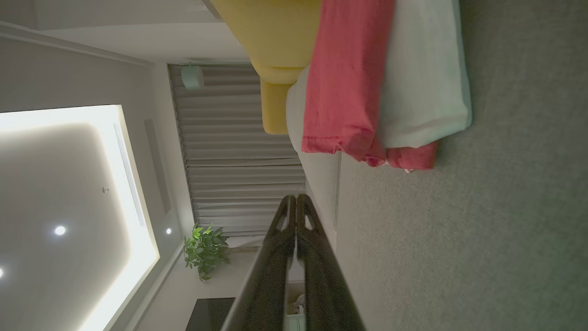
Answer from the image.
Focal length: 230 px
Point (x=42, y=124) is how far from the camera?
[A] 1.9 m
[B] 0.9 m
A
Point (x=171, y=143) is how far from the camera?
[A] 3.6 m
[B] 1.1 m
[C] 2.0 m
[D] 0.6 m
A
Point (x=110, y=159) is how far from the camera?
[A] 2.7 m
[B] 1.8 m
A
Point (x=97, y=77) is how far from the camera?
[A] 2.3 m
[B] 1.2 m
A
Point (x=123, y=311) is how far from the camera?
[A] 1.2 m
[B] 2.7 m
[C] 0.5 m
B
